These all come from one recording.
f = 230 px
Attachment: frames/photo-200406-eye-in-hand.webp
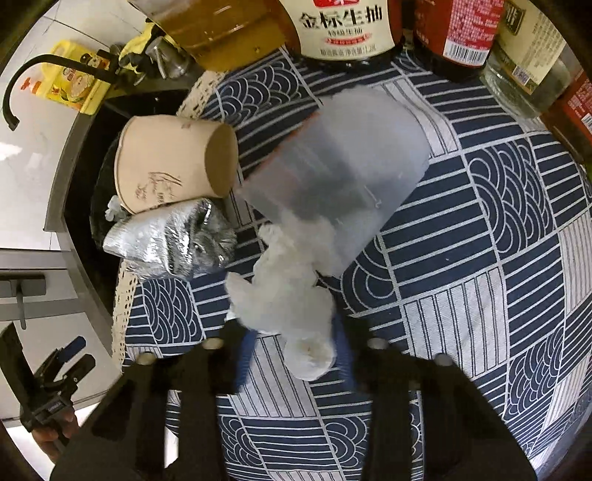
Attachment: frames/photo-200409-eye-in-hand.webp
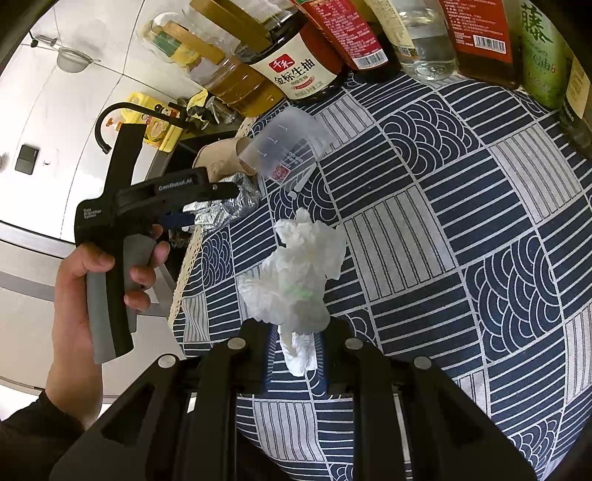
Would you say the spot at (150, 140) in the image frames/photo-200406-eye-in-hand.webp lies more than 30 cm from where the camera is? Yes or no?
No
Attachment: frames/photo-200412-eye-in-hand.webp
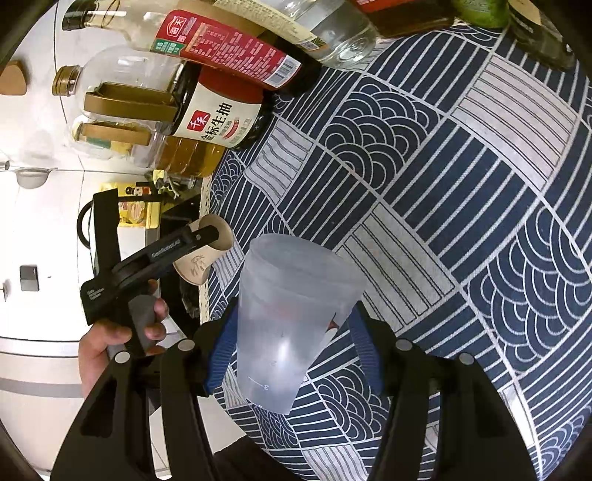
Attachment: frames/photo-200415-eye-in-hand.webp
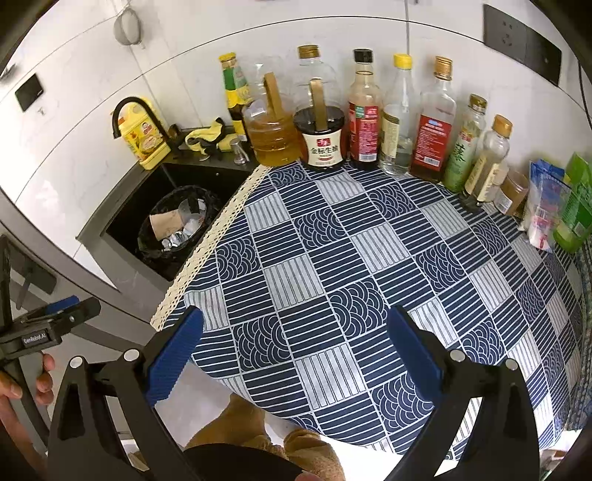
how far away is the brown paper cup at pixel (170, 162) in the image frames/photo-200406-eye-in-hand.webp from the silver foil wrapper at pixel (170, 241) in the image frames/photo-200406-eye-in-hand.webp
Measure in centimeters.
approx 5 cm
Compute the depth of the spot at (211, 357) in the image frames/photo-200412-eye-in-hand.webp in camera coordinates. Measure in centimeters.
It's 7 cm away.
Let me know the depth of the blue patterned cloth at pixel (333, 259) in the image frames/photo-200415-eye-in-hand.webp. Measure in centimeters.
Somewhere near 34 cm.
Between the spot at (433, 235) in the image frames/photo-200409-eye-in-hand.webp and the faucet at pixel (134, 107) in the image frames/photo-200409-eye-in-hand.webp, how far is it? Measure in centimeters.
The distance is about 70 cm.
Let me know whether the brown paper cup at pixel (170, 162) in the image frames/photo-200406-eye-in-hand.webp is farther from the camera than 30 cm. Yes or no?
No
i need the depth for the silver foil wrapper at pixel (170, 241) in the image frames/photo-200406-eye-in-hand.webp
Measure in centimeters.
Around 12 cm.
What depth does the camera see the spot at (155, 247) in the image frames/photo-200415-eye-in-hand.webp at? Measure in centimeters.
Depth: 56 cm.
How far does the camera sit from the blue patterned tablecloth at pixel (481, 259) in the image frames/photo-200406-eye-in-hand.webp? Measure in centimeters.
Maybe 10 cm.
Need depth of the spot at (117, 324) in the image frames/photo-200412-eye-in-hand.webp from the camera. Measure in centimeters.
About 14 cm from the camera.
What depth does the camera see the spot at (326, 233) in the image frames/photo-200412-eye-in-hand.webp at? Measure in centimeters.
The spot at (326, 233) in the image frames/photo-200412-eye-in-hand.webp sits about 17 cm away.
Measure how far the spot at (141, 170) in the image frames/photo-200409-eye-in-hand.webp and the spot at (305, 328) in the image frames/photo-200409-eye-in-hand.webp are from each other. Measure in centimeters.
I'd say 81 cm.
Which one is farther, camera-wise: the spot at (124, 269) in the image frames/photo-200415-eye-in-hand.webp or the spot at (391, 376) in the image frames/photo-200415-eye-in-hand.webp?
Probably the spot at (124, 269) in the image frames/photo-200415-eye-in-hand.webp.
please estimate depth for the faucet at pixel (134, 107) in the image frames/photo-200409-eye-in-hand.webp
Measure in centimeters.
Close to 42 cm.
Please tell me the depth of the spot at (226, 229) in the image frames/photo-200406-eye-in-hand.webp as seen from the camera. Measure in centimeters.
I'd estimate 14 cm.
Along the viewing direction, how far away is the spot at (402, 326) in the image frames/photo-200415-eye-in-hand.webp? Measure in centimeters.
Around 9 cm.
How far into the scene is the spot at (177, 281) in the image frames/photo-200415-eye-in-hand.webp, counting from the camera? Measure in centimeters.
37 cm or so.
